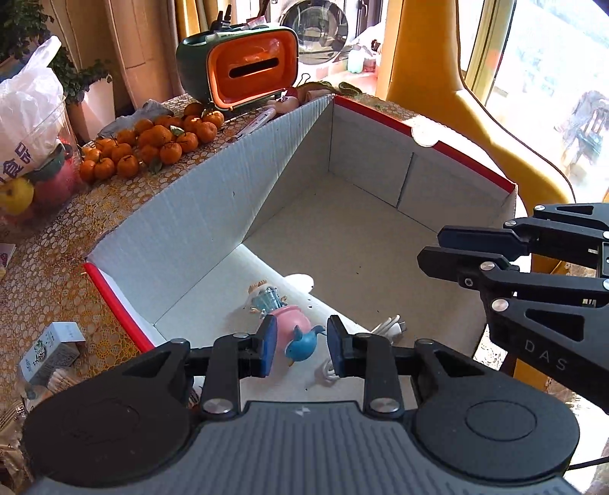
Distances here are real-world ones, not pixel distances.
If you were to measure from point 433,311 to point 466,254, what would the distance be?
138 millimetres

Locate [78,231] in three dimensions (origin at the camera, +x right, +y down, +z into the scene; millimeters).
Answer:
(-303, -29, 299)

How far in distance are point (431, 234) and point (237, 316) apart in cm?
22.2

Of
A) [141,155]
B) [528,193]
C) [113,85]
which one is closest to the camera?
[141,155]

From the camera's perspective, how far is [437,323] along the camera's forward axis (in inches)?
9.25

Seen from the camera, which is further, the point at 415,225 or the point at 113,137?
the point at 113,137

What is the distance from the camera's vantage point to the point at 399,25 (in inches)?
19.07

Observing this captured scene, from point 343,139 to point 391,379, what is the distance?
28.0 cm

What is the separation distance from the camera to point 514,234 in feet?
0.38

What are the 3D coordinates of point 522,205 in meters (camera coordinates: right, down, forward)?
(0.345, -0.075, 0.341)

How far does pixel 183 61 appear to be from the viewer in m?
0.38

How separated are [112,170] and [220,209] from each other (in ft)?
0.89

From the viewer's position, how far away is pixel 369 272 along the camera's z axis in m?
0.27

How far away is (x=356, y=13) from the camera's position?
169.4 cm

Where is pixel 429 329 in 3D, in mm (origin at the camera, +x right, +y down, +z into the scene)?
(116, 68, 232)

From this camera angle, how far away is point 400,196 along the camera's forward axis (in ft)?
0.98

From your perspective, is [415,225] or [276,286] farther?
[415,225]

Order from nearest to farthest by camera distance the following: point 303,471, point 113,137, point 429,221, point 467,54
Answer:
point 303,471
point 429,221
point 113,137
point 467,54

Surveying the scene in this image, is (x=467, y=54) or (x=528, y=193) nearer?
(x=528, y=193)

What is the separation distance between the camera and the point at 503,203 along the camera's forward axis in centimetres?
21.0

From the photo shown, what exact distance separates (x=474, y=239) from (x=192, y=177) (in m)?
0.19

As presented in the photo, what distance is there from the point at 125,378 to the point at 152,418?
0.02 meters

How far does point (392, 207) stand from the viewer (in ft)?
1.04
